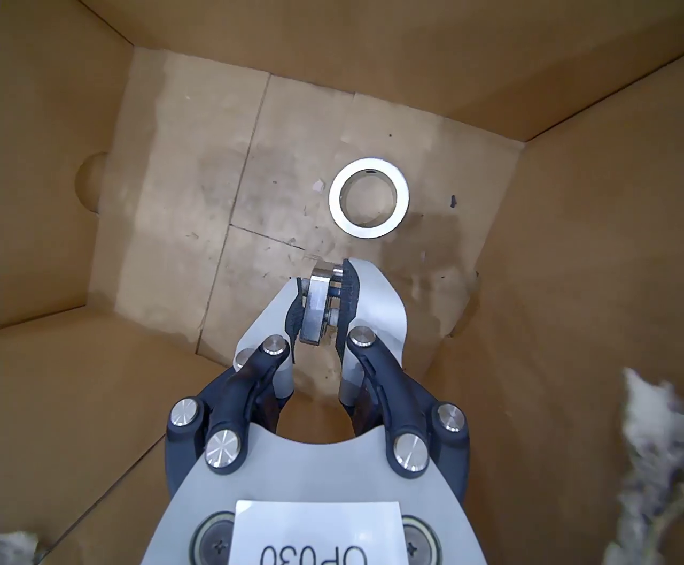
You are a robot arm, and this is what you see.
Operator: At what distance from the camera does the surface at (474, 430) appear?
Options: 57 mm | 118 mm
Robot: 118 mm
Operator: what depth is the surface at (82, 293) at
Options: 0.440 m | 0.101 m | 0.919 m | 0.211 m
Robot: 0.211 m
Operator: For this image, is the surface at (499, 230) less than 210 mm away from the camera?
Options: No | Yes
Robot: Yes
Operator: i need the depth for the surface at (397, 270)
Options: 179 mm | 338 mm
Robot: 179 mm
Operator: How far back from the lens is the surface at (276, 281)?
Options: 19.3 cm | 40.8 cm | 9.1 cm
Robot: 19.3 cm
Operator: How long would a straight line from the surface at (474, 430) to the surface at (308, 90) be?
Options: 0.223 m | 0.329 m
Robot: 0.223 m
